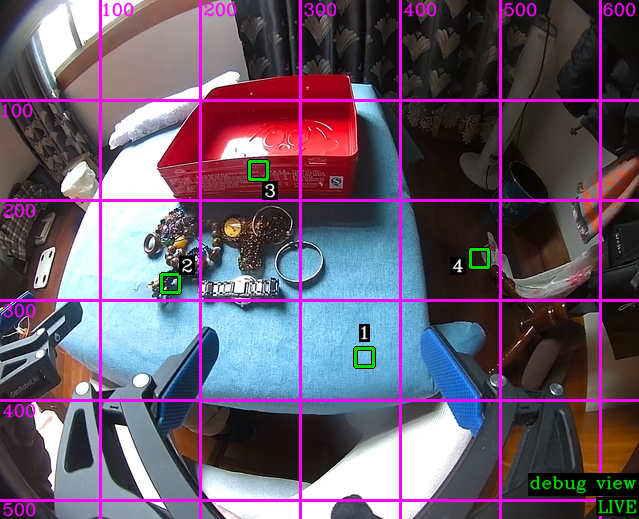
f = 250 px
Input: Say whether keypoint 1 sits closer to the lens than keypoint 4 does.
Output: Yep
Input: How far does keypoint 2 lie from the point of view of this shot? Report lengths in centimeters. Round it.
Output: 23
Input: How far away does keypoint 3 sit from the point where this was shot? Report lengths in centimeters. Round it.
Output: 25
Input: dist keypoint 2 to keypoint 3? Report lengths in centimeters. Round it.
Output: 16
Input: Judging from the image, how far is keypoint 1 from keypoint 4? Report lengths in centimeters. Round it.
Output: 85
